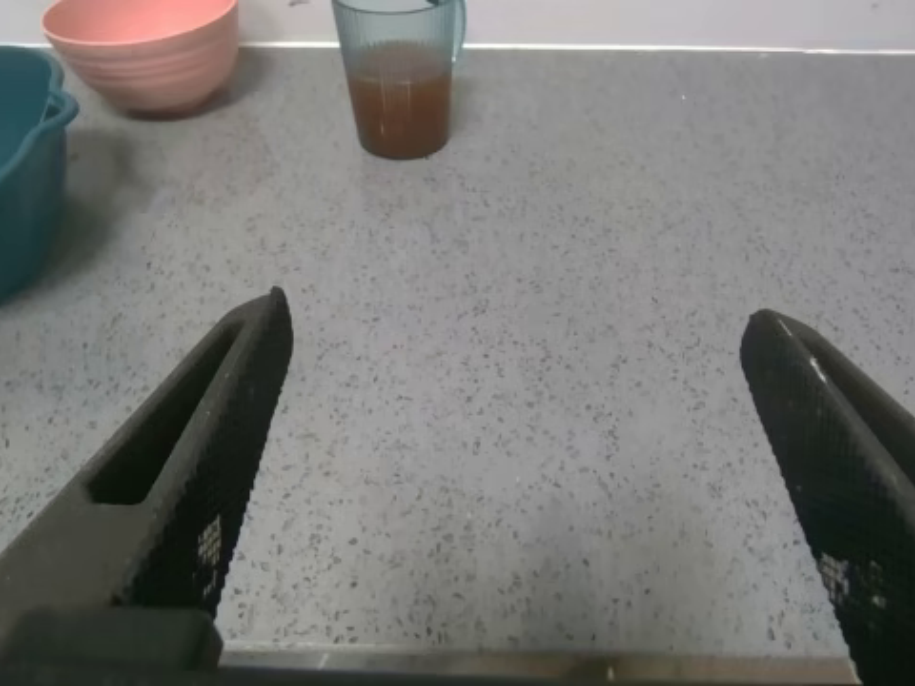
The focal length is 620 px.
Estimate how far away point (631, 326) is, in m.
0.351
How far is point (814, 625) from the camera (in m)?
0.240
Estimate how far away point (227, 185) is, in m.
0.446
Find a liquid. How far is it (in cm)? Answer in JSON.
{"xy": [401, 69], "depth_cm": 41.4}
